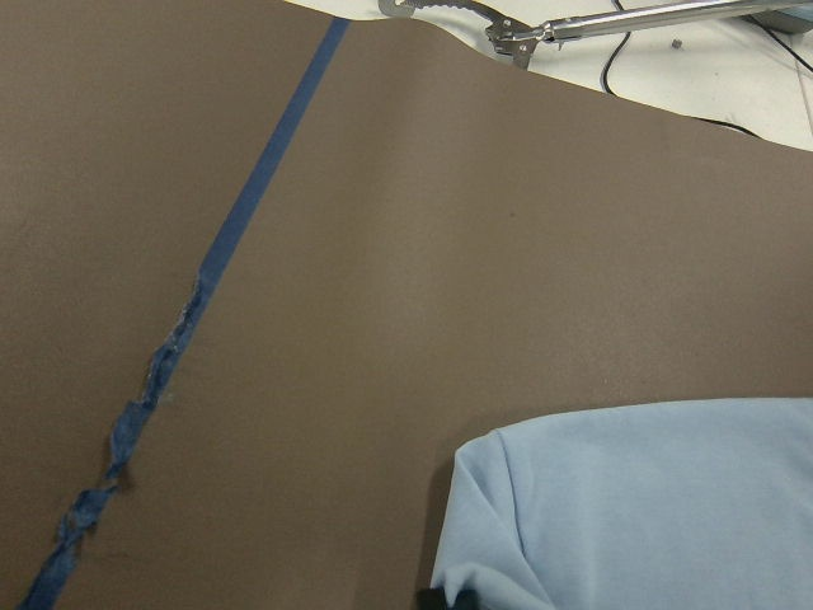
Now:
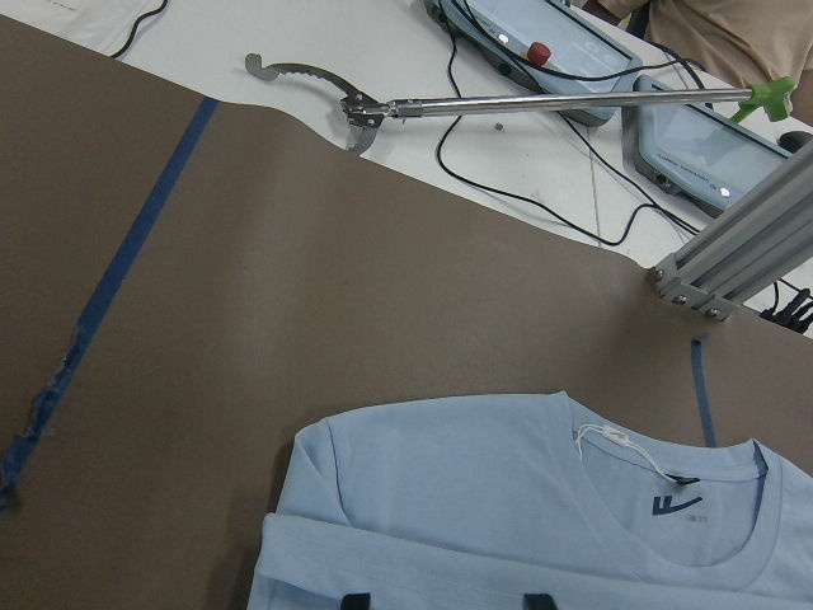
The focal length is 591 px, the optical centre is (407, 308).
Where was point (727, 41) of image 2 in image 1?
out of view
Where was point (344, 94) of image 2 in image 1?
[489, 22]
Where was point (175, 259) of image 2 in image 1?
[307, 195]
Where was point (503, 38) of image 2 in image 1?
out of view
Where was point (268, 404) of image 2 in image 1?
[426, 365]
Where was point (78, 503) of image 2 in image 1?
[200, 486]
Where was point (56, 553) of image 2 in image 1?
[175, 547]
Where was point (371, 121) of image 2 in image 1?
[523, 47]
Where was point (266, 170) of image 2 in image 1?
[407, 90]
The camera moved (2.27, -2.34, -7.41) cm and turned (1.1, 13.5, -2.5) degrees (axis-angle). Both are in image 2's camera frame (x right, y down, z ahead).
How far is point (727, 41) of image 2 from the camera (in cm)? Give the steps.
In image 1: out of view, so can't triangulate
Estimated depth ≈ 108.1 cm
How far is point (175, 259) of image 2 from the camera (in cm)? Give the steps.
In image 1: (307, 195)
Lens distortion: small
Without the rotation = (307, 195) rotated by (-1.1, -13.5, 2.5) degrees = (161, 192)
Shift in y = 192 − 259 = -67 px
Pixels from centre = 192 − 308 = -116 px
Depth = (focal length × move down − pixels from centre × move ahead) / shift = (591 × (-2.34) − (-116) × (-7.41)) / (-67) = (-1382.94 − 859.56) / (-67) = -2242.5 / (-67) = 33.5 cm
